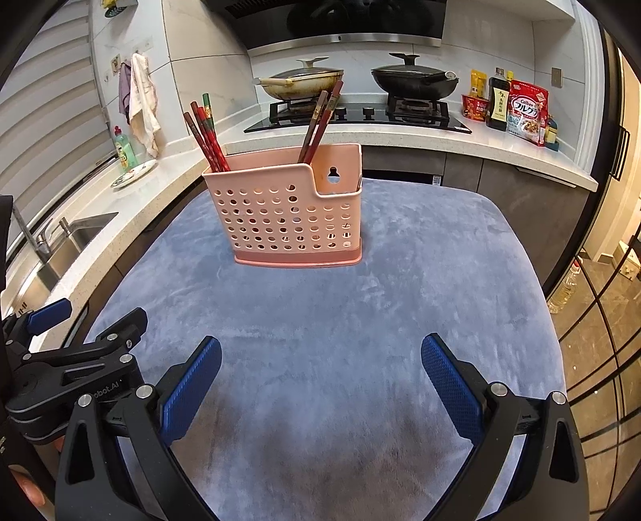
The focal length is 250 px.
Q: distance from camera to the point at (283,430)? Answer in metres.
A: 0.193 m
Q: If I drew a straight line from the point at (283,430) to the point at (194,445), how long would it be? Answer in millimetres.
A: 98 mm
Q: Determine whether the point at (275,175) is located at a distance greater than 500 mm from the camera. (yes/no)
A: No
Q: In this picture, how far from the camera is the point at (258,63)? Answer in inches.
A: 35.4 in
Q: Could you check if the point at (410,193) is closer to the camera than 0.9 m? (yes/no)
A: Yes
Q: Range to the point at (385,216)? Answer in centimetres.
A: 40.3 cm
